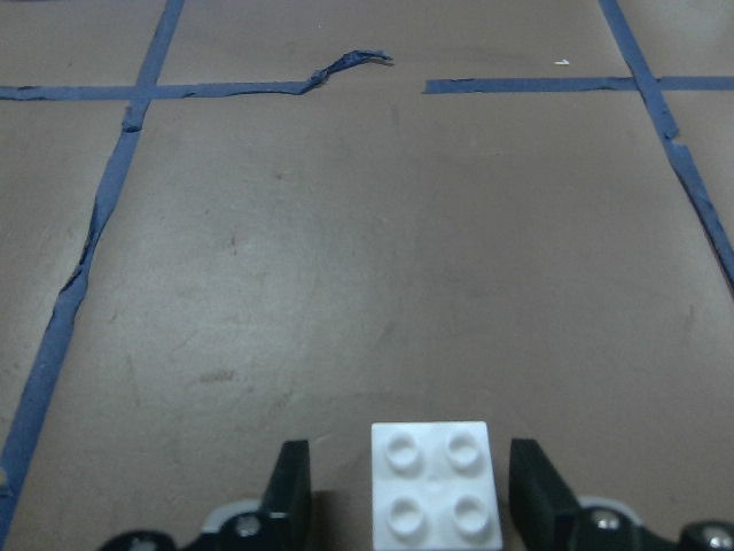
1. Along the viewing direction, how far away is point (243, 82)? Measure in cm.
26.2 centimeters.
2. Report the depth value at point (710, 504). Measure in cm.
15.3 centimeters.
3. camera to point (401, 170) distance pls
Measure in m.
0.227 meters.
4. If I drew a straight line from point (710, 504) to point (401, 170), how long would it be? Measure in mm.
158 millimeters.
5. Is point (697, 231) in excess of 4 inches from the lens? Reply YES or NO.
YES.
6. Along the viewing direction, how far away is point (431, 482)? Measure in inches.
5.4 inches.
